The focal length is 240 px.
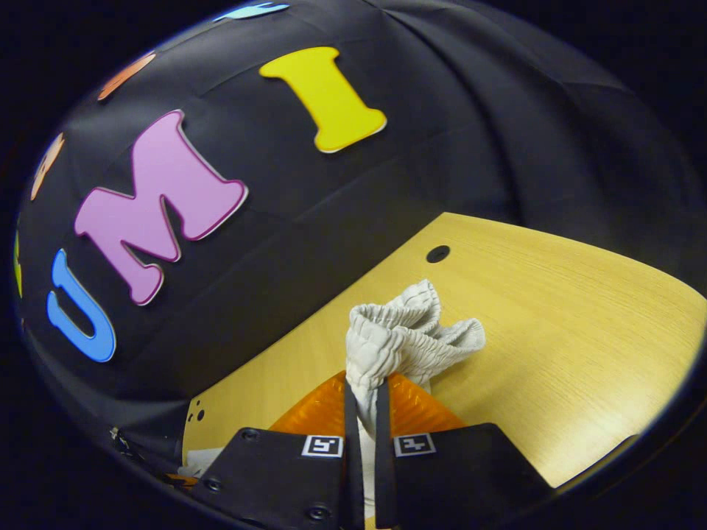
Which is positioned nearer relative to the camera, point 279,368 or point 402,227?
point 279,368

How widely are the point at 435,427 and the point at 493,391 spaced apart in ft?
0.485

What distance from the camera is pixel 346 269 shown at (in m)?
0.560

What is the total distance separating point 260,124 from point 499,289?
50.8cm

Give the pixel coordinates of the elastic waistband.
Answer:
(406,335)

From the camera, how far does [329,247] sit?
0.532 meters

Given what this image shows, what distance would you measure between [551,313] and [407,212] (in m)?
0.458

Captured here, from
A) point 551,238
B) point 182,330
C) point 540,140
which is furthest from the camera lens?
point 182,330

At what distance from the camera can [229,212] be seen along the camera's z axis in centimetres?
40.3

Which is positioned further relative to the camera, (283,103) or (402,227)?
(402,227)

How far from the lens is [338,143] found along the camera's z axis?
1.423 feet

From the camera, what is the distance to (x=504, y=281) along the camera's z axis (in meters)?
0.259

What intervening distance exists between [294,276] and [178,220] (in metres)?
0.293

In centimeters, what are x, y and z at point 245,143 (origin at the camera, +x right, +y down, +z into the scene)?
(-20.6, -26.1, 35.6)

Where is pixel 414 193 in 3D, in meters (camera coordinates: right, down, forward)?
(0.154, -0.210, 0.565)

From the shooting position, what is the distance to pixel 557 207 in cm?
39.4

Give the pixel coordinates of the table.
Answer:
(591, 353)

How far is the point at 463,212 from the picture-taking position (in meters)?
0.617

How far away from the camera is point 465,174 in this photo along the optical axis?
56.6 centimetres
